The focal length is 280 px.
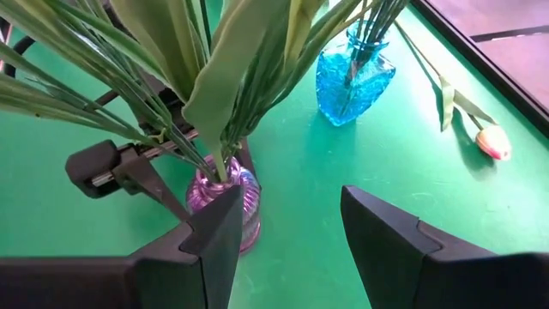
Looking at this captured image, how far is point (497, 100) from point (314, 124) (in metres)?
0.300

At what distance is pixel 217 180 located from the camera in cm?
19.1

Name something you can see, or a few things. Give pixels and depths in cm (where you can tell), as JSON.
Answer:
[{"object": "blue glass vase", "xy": [353, 72]}, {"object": "white-pink tulip", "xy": [491, 142], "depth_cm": 35.2}]

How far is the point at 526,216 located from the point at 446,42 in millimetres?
329

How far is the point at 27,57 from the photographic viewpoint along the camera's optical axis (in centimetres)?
41.8

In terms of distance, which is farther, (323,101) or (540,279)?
(323,101)

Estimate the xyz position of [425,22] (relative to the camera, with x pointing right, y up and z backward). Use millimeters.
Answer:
(295, 253, -533)

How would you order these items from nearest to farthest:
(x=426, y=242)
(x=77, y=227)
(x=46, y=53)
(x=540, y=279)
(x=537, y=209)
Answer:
(x=540, y=279) → (x=426, y=242) → (x=77, y=227) → (x=537, y=209) → (x=46, y=53)

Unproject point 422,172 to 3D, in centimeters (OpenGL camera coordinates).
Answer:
(19.0, -2.4, -35.1)

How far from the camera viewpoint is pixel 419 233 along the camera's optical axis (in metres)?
0.067

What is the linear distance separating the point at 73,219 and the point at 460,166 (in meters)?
0.465

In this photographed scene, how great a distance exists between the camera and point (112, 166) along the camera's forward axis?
0.745 feet

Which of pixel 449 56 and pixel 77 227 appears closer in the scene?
pixel 77 227

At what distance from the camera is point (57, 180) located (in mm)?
315

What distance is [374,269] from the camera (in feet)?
0.269

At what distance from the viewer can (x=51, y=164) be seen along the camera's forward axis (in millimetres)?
326

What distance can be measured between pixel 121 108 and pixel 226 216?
362mm

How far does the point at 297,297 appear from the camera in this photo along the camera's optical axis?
26.5cm
